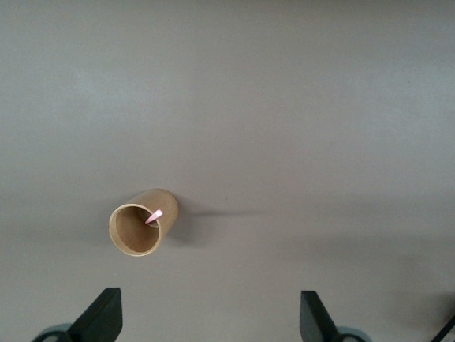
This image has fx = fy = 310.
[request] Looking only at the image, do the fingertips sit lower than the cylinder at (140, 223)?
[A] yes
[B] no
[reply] A
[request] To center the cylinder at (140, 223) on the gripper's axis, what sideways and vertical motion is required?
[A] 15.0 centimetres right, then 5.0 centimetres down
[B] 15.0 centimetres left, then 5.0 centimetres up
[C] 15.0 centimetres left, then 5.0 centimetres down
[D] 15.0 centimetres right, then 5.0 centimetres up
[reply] C
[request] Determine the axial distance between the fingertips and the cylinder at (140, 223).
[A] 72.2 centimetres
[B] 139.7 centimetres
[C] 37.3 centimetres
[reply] C
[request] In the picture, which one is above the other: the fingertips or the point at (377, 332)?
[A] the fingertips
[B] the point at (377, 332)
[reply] A
